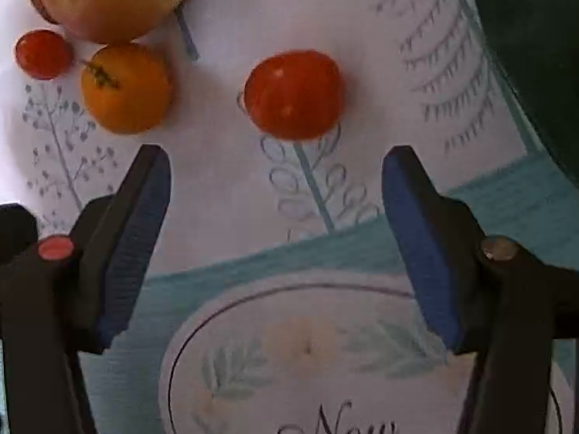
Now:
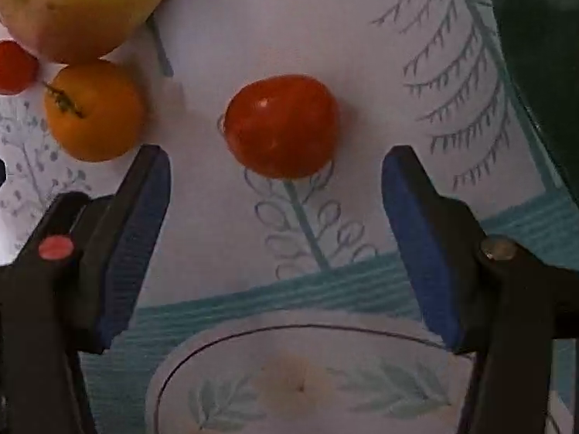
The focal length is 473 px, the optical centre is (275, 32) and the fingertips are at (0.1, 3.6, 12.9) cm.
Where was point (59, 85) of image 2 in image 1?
[97, 62]
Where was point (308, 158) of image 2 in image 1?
[318, 121]
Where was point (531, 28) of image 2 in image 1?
[508, 10]
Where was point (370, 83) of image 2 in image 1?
[371, 58]
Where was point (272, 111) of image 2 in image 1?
[286, 80]
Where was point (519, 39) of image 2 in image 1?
[498, 21]
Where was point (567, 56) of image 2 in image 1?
[538, 31]
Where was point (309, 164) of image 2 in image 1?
[319, 126]
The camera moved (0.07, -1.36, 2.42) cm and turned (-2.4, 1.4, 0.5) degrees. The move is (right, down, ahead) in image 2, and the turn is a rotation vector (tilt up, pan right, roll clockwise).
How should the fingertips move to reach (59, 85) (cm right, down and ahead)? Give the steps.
In image 1: (97, 62)
Lens distortion: significant, but it mostly cancels in the depth
Corrected for the turn = (97, 62) rotated by (2.4, -1.4, -0.5) degrees = (84, 44)
Shift in y = 44 - 85 = -41 px
Pixels from centre = 44 - 32 = 12 px
Depth = (focal length · move down - pixels from centre · move ahead) / shift = (473 · (-1.36) - 12 · 2.42) / (-41) = (-643.28 - 29.04) / (-41) = -672.32 / (-41) = 16.4 cm
Right of the camera ≈ -8.1 cm
Down from the camera ≈ 2.0 cm
Offset = (right, down, depth) - fingertips = (-8.1, 2.0, 16.4) - (0.1, 3.6, 12.9) = (-8.2, -1.6, 3.5) cm
Is that point where the fingertips would close? no
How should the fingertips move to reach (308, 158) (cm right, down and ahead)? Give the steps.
In image 1: (318, 121)
Lens distortion: small
Corrected for the turn = (318, 121) rotated by (2.4, -1.4, -0.5) degrees = (307, 100)
Shift in y = 100 - 158 = -58 px
Pixels from centre = 100 - 32 = 68 px
Depth = (focal length · move down - pixels from centre · move ahead) / shift = (473 · (-1.36) - 68 · 2.42) / (-58) = (-643.28 - 164.56) / (-58) = -807.84 / (-58) = 13.9 cm
Right of the camera = (x - centre x) · depth / focal length = (308 - 275) · 13.9 / 473 = 1.0 cm
Down from the camera = (y - centre y) · depth / focal length = (158 - 32) · 13.9 / 473 = 3.7 cm
Offset = (right, down, depth) - fingertips = (1.0, 3.7, 13.9) - (0.1, 3.6, 12.9) = (0.9, 0.1, 1.0) cm
Is that point where the fingertips would close? maybe
